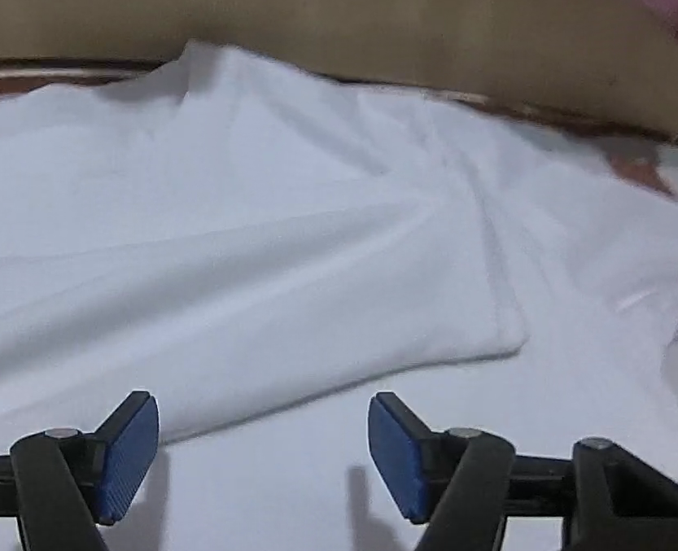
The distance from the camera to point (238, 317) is 23.8 cm.
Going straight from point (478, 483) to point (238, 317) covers 16.0 cm.
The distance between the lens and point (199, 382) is 21.4 cm.
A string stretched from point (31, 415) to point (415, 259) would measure 18.3 cm.
